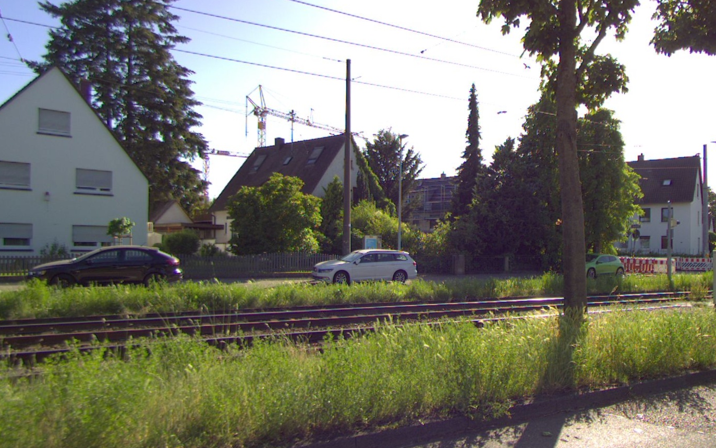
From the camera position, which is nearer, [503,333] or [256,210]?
[503,333]

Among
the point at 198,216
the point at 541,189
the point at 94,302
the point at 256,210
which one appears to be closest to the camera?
the point at 94,302

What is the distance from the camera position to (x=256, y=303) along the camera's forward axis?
40.8 ft

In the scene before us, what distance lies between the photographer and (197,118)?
50.8 meters

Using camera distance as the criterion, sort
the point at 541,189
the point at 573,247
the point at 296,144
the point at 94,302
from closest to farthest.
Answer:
1. the point at 573,247
2. the point at 94,302
3. the point at 541,189
4. the point at 296,144

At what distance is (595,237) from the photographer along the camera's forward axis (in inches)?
1317

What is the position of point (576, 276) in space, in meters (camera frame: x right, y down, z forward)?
(2.95, 0.68, 6.62)

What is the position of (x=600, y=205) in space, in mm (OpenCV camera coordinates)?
(16079, -1184, 32496)

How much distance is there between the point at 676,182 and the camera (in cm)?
4895

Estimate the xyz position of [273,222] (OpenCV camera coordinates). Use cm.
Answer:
(-410, -3, 2609)

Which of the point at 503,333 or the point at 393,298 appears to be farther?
the point at 393,298

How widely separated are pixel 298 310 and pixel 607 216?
27.0 metres

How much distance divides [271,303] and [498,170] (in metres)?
24.7

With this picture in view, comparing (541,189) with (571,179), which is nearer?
(571,179)

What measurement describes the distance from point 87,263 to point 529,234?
23757 mm

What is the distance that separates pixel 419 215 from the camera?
2701 inches

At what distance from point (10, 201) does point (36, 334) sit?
2068cm

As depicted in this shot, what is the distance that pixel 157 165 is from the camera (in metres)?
45.9

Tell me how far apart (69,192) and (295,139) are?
19.5 meters

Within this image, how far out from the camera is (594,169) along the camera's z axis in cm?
3306

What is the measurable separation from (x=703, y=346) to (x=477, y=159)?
37.8 metres

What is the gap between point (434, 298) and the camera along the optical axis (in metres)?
14.4

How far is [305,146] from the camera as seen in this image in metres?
42.0
